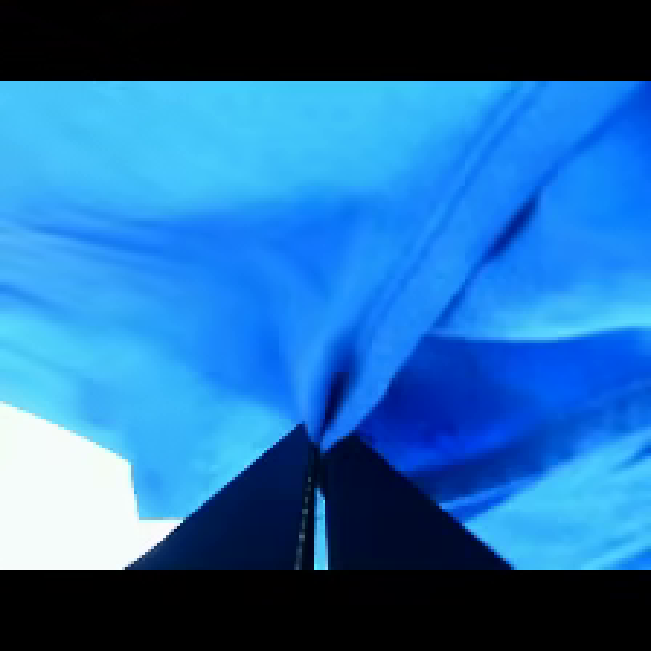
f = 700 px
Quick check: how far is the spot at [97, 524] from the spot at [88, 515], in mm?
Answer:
Just about 4 millimetres.
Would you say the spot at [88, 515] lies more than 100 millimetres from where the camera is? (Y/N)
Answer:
Y
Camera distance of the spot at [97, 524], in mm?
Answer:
Estimated at 221 millimetres.
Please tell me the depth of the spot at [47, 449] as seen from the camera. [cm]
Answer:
Roughly 20.8 centimetres.
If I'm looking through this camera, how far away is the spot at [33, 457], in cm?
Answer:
Looks like 20.8 centimetres.
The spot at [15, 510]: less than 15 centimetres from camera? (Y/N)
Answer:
N
